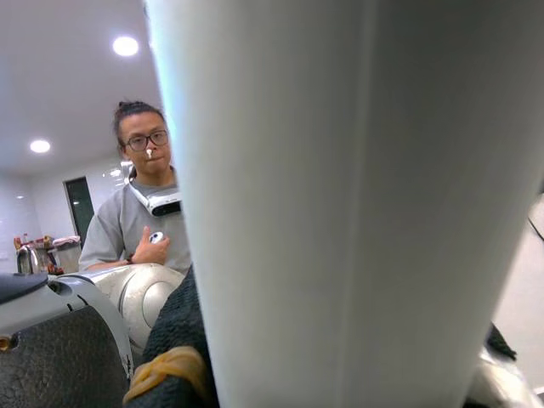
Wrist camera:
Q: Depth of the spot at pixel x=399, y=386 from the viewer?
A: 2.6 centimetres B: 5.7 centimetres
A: B
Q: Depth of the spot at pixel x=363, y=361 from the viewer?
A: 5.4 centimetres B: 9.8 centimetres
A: A
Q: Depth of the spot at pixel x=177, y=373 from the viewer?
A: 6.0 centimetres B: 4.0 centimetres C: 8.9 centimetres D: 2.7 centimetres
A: A
